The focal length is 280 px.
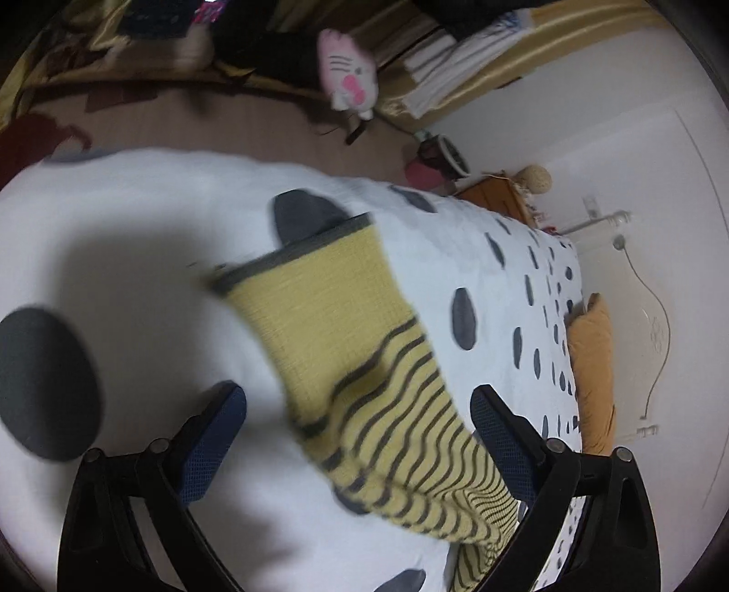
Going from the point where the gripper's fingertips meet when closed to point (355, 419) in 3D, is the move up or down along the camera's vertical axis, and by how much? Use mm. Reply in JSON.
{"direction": "down", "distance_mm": 27}

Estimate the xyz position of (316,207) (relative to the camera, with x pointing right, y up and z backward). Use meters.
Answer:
(-0.028, 0.063, -0.171)

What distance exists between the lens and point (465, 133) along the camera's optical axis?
1.474m

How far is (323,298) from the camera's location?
5.77 inches

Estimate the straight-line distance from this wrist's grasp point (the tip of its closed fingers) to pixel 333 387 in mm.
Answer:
19

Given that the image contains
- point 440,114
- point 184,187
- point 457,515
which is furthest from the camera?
point 440,114

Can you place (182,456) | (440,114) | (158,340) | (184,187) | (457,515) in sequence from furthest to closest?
(440,114) > (457,515) > (184,187) > (158,340) > (182,456)

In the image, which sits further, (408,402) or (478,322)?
(478,322)

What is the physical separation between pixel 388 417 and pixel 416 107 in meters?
1.182

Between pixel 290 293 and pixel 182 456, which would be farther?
pixel 290 293

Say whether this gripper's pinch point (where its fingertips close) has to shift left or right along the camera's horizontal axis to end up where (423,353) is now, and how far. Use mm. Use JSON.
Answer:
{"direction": "right", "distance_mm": 46}

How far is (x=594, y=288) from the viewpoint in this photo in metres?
1.277

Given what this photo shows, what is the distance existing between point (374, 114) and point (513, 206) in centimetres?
95.1

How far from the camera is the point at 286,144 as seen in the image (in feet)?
2.920

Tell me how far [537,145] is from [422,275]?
178.7 centimetres

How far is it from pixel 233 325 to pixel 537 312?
24.44 inches

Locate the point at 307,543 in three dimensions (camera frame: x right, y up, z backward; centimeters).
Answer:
(-2.9, -13.1, -11.2)

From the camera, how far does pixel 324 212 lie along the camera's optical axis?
0.174 meters

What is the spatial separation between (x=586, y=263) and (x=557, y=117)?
0.935 meters

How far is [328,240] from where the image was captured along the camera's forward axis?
15.4 cm

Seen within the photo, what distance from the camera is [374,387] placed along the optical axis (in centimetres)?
16.0

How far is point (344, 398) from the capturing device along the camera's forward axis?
145mm

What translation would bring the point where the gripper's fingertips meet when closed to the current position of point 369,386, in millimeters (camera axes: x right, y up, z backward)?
(6, -12, -28)

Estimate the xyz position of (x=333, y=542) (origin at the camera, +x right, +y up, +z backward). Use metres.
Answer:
(-0.016, -0.140, -0.122)

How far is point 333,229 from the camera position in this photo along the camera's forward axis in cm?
15.9

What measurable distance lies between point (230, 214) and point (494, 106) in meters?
1.927

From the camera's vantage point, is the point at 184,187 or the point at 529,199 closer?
the point at 184,187
